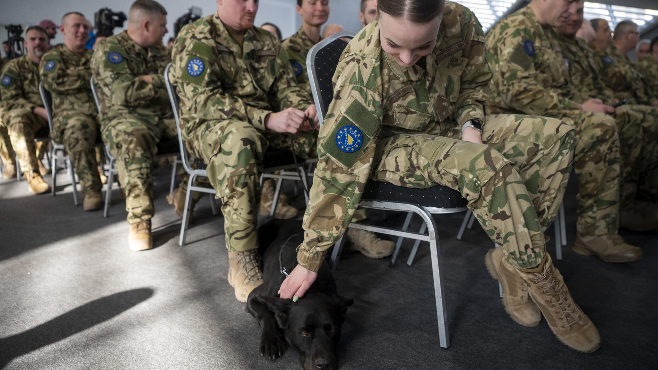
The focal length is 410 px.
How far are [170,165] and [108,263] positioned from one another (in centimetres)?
320

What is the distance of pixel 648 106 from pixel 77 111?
4.13 meters

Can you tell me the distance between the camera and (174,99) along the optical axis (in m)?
2.03

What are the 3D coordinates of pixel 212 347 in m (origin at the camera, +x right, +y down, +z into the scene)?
(-0.38, 0.53, 1.33)

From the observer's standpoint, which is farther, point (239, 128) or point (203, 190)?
point (203, 190)

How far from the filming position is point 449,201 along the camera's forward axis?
1230mm

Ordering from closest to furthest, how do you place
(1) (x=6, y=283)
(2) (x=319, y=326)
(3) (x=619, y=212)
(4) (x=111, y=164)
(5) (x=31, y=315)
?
1. (2) (x=319, y=326)
2. (5) (x=31, y=315)
3. (1) (x=6, y=283)
4. (3) (x=619, y=212)
5. (4) (x=111, y=164)

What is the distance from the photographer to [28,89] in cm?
423

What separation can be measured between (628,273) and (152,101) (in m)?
2.90

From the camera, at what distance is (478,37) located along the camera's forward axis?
140cm

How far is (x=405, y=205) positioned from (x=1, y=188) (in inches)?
170

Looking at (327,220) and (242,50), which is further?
(242,50)

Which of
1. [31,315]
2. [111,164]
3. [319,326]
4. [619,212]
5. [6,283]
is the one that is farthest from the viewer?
[111,164]

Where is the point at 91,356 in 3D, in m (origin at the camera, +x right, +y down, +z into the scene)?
(-0.74, 0.54, 1.29)

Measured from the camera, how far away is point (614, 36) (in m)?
4.57

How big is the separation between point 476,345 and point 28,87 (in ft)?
15.9

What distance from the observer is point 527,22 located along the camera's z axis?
225cm

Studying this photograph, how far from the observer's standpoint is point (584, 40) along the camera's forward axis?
3.57 meters

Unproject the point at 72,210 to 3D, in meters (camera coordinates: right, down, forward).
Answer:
(-1.95, 0.19, 3.12)

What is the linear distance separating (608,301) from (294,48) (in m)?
2.36

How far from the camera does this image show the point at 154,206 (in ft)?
8.45

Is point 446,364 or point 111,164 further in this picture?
point 111,164

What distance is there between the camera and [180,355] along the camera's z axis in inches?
51.0
